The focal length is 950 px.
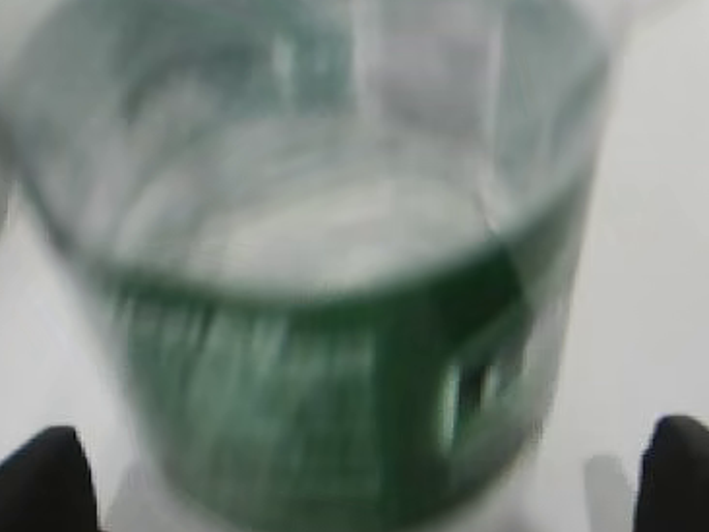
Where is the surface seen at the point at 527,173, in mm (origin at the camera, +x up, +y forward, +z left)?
(17, 169, -31)

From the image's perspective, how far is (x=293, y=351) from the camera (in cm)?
6.9

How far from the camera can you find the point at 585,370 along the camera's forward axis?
14.4 centimetres

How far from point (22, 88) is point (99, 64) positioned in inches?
0.61

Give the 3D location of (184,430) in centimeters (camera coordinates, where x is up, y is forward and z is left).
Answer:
(-1.5, 8.6, 1.5)

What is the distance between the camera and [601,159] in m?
0.170

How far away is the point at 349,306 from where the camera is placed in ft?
0.215

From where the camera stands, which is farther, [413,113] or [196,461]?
[413,113]

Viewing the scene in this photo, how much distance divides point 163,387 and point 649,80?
133 millimetres

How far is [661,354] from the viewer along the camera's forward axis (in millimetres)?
145

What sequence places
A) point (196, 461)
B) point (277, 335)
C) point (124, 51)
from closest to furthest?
point (277, 335) → point (196, 461) → point (124, 51)

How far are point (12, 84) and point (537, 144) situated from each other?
103 mm

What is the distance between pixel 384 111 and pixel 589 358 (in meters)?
0.064

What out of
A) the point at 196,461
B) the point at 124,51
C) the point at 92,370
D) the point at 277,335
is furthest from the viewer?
the point at 124,51

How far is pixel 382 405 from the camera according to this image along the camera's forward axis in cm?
7.7

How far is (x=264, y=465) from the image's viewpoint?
0.086 metres

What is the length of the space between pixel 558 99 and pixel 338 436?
0.384 feet

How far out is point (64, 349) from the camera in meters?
0.152

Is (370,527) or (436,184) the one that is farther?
(436,184)

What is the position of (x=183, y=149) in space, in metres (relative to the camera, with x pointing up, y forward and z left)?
(0.021, 0.177, 0.032)

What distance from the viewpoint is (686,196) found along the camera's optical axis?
164mm

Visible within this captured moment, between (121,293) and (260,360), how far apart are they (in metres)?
0.011

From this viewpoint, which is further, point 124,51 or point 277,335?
point 124,51
